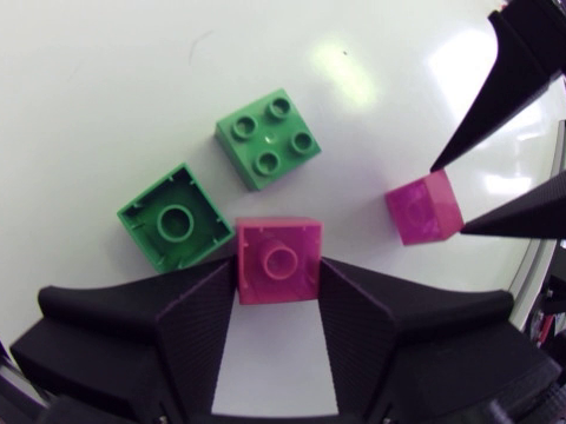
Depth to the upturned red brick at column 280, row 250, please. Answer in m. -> Around 0.095 m.
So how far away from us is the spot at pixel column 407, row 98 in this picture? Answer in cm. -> Around 14.2 cm.
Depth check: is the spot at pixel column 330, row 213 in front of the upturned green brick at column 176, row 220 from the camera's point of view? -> No
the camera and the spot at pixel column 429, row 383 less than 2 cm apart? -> No
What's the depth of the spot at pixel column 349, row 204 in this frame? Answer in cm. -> 13.1 cm or so.
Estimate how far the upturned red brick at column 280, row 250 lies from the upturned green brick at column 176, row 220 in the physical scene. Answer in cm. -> Straight line: 3.8 cm.
